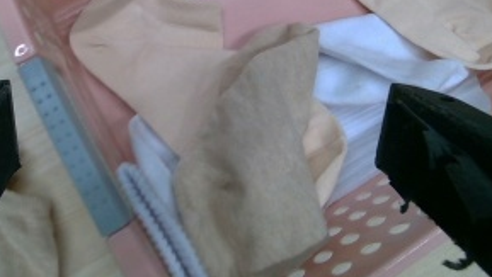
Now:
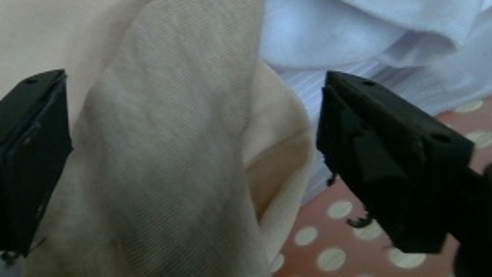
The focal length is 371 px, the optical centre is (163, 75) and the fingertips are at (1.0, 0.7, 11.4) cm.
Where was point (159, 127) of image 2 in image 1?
[262, 115]
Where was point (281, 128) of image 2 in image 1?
[326, 136]
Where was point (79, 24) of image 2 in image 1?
[206, 67]
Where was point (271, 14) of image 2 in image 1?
[320, 72]
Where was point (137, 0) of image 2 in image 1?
[243, 56]
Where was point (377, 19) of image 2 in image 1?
[384, 78]
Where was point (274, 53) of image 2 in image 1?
[322, 93]
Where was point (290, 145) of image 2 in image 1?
[331, 146]
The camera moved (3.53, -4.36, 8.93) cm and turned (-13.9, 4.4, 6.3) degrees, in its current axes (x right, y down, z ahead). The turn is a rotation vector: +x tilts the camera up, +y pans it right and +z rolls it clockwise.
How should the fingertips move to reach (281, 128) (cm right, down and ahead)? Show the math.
Match in image 1: (326, 136)
Lens distortion: small
With the camera's turn undone = (326, 136) rotated by (13.9, -4.4, -6.3) degrees = (293, 29)
Parallax in y = 29 - 128 = -99 px
Pixels from centre = 29 - 75 = -46 px
Depth = (focal length * move down - pixels from centre * move ahead) / parallax = (371 * (-4.36) - (-46) * 8.93) / (-99) = (-1617.56 - (-410.78)) / (-99) = -1206.78 / (-99) = 12.2 cm
Right of the camera = (x - centre x) * depth / focal length = (281 - 163) * 12.2 / 371 = 3.9 cm
Down from the camera = (y - centre y) * depth / focal length = (128 - 75) * 12.2 / 371 = 1.7 cm
Offset = (right, down, depth) - fingertips = (3.9, 1.7, 12.2) - (1.0, 0.7, 11.4) = (2.9, 1.0, 0.8) cm
Would the fingertips close on that exact spot? maybe
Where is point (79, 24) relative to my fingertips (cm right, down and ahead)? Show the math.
Match in image 1: (206, 67)
Lens distortion: small
With the camera's turn undone = (206, 67) rotated by (13.9, -4.4, -6.3) degrees = (172, -28)
Parallax in x = 172 - 79 = 93 px
Pixels from centre = 172 - 163 = 9 px
Depth = (focal length * move right - pixels from centre * move ahead) / parallax = (371 * 3.53 - 9 * 8.93) / 93 = (1309.63 - 80.37) / 93 = 1229.26 / 93 = 13.2 cm
Right of the camera = (x - centre x) * depth / focal length = (79 - 163) * 13.2 / 371 = -3.0 cm
Down from the camera = (y - centre y) * depth / focal length = (24 - 75) * 13.2 / 371 = -1.8 cm
Offset = (right, down, depth) - fingertips = (-3.0, -1.8, 13.2) - (1.0, 0.7, 11.4) = (-4.0, -2.5, 1.8) cm
Would the fingertips close on that exact spot? no
